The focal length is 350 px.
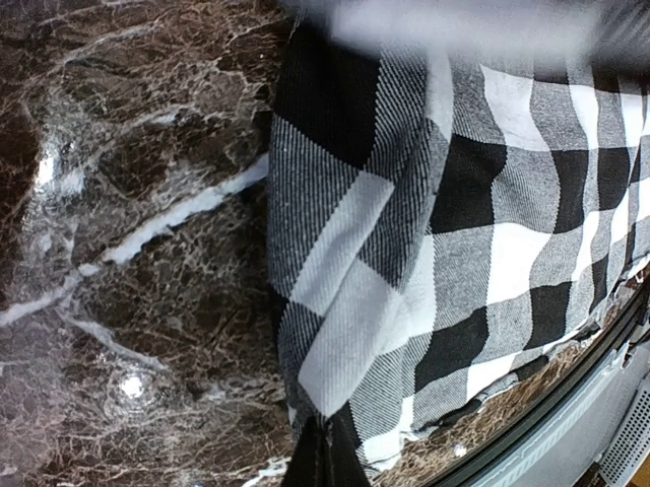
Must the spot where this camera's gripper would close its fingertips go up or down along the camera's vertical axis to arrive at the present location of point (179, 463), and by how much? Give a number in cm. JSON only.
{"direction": "down", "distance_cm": 3.2}

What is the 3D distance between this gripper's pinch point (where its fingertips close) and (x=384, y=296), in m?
0.044

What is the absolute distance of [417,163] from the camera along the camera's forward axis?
81 mm

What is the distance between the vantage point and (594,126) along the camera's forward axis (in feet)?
0.501

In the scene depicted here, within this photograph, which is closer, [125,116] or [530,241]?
[125,116]

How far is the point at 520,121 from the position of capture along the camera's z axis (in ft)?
0.403

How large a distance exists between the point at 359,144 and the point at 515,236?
91 millimetres

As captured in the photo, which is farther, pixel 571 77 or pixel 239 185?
pixel 571 77

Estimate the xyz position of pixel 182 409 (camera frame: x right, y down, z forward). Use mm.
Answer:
(-47, 58, 107)

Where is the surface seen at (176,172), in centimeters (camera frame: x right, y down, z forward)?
(-3.9, -2.0, 9.0)

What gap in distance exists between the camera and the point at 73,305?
0.086 metres

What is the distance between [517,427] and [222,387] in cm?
23.7

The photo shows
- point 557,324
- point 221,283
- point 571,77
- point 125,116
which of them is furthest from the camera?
point 557,324

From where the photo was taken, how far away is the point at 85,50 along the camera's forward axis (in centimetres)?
7.1

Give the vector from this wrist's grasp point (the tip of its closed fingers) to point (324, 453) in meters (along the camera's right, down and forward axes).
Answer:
(0.000, -0.004, -0.019)

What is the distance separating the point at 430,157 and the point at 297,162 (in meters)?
0.034

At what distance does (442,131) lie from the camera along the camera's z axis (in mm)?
80

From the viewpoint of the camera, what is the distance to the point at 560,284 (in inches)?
6.46

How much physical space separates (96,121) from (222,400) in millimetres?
99

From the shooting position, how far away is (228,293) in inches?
4.10

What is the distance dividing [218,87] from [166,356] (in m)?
0.083

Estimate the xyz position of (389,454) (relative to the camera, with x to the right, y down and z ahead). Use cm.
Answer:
(3.4, 9.6, 13.9)

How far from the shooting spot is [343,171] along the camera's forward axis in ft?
0.290

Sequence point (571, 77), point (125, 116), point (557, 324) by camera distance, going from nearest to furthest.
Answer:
point (125, 116)
point (571, 77)
point (557, 324)

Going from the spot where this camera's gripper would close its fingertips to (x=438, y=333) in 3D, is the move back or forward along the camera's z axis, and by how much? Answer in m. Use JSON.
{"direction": "forward", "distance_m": 0.038}

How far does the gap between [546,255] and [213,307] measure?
15.4cm
